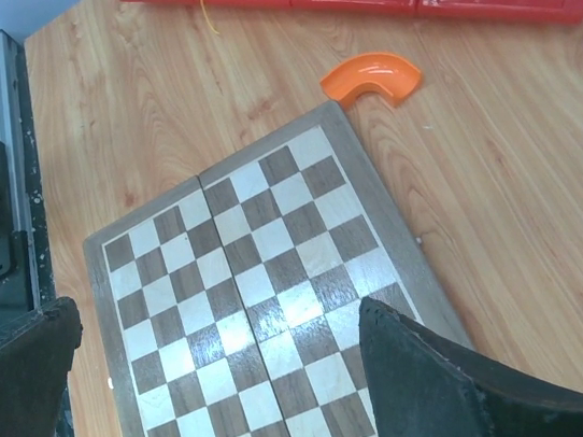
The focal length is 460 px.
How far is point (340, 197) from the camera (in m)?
0.379
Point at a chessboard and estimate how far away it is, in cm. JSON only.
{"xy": [235, 269], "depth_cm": 39.9}
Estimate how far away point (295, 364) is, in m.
0.354
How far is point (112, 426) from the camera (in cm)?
43.3
